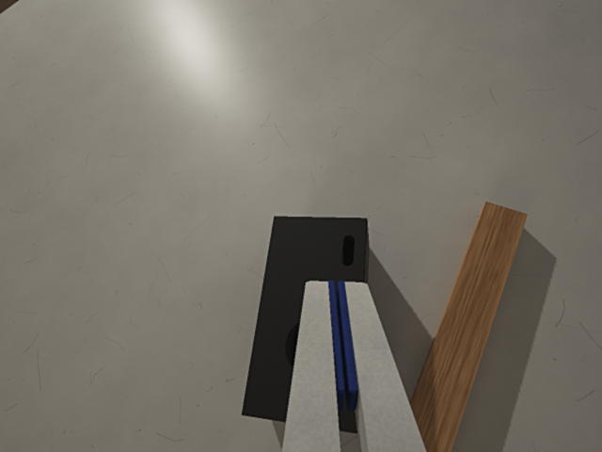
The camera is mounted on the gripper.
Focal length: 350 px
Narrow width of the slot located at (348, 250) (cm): 0.5
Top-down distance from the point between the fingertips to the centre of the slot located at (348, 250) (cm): 3.1
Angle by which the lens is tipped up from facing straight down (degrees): 27
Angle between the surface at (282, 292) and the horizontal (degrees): 0
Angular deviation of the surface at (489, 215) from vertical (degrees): 90
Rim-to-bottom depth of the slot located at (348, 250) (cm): 0.9
